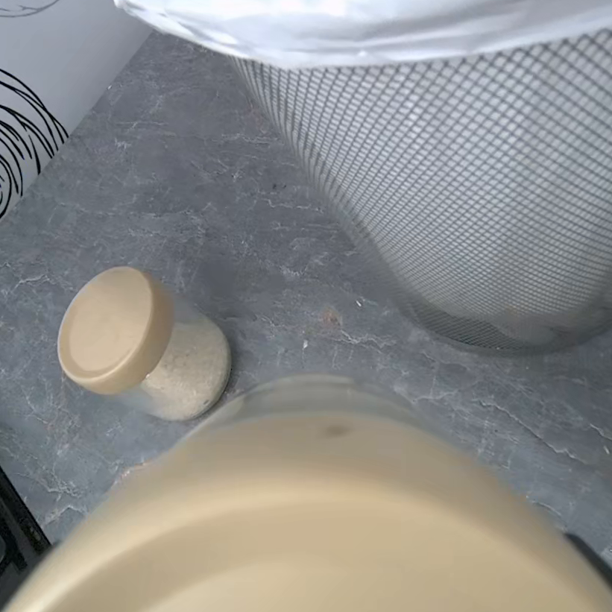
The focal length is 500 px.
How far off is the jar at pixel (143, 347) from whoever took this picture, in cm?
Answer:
32.5 cm
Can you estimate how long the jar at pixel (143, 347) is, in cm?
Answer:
12.7 cm
